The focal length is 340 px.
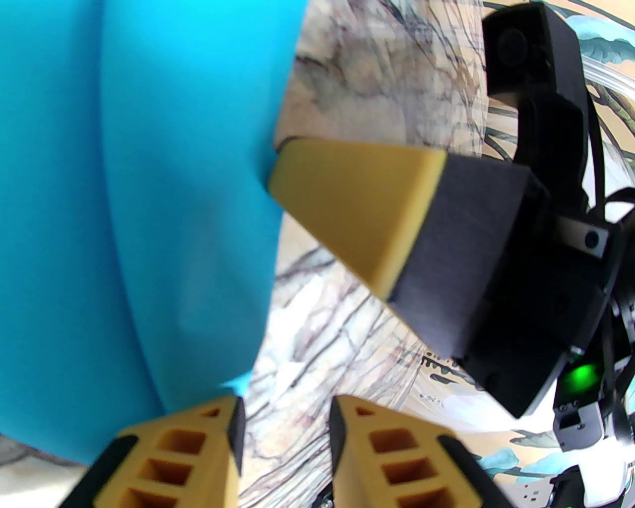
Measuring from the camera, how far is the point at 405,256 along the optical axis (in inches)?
2.62

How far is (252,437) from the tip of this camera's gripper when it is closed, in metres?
0.059

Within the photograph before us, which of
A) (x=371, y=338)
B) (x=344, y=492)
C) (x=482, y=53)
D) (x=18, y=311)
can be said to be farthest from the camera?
(x=482, y=53)

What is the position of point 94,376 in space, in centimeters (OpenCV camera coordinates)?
(-4.4, 3.0, 6.1)

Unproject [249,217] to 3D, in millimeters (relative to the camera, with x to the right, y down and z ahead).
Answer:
(-10, -7, 86)

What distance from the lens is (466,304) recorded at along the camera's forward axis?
0.076 m

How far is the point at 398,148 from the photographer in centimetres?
6.5

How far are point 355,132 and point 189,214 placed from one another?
3.04 inches

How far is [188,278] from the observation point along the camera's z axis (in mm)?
76

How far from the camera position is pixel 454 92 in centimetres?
23.2

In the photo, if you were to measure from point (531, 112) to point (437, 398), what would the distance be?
28.80 inches

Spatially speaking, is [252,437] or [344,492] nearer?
[344,492]

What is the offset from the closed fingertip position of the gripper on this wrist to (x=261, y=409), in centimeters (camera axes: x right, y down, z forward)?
(-0.6, 2.5, 3.7)

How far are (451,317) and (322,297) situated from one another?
6.8 cm

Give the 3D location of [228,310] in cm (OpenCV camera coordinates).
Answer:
(-1.6, 1.8, 9.1)

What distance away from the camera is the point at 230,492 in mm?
65

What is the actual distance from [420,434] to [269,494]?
0.188 metres

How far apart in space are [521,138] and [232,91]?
0.120 metres

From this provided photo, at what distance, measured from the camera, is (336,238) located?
7.3 centimetres

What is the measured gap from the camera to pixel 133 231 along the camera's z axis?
0.202ft

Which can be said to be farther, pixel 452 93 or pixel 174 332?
pixel 452 93

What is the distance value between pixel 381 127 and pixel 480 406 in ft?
2.395

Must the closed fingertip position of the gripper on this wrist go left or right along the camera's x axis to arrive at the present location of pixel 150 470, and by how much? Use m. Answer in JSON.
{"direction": "left", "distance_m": 0.024}

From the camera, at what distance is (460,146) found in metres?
0.297

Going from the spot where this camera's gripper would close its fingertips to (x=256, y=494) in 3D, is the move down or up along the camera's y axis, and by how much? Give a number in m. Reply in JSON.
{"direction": "down", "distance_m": 0.116}

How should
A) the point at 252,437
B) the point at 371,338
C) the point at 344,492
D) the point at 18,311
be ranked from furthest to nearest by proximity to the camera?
the point at 371,338
the point at 252,437
the point at 344,492
the point at 18,311

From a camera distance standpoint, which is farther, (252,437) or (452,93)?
(452,93)
